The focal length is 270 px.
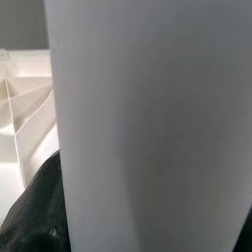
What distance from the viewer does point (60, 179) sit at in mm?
65

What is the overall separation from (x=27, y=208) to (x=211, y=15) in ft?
0.171

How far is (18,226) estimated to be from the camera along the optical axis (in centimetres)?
5.6

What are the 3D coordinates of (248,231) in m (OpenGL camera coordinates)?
(0.026, -0.023, -0.060)

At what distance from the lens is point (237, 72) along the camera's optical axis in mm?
47

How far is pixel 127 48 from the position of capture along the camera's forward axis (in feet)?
0.150

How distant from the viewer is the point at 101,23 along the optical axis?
4.6 centimetres

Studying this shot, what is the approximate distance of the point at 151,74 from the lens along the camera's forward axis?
1.84 inches

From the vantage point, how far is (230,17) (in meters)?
0.043

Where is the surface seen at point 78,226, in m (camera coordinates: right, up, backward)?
(-0.010, -0.022, -0.058)

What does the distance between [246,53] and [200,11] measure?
1.1cm

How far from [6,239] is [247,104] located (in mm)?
54

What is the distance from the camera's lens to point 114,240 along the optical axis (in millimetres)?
56

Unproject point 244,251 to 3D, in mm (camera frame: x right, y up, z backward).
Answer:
(25, -27, -60)

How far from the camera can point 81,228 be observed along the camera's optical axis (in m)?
0.057

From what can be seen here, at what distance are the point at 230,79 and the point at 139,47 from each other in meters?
0.017
